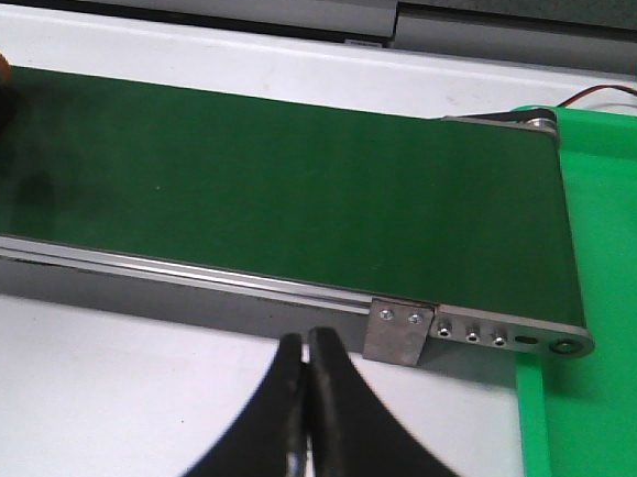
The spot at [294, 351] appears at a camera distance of 10 cm.
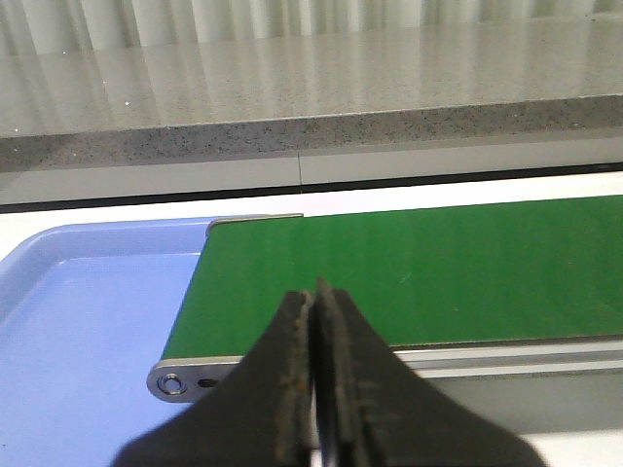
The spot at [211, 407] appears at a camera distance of 7 cm.
